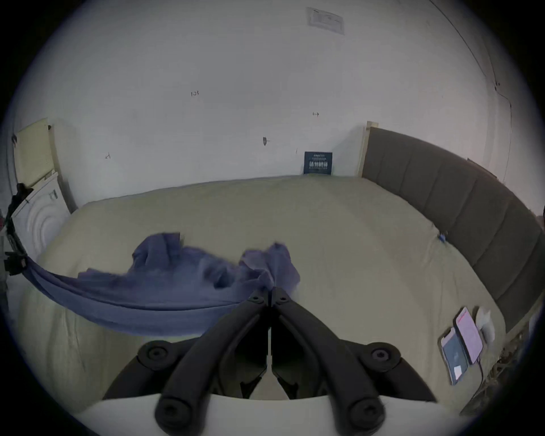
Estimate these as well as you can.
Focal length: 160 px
Q1. What's the depth of point column 403, row 305 in this frame?
A1. 23 centimetres

Q2. Distance between point column 265, row 199 and point column 256, row 219 please
A2. 13 centimetres

Q3. How far is point column 306, row 263 from where the picture was taken?
A3. 35 centimetres

Q4. What depth does the camera see point column 265, row 199 at?
A4. 60 centimetres

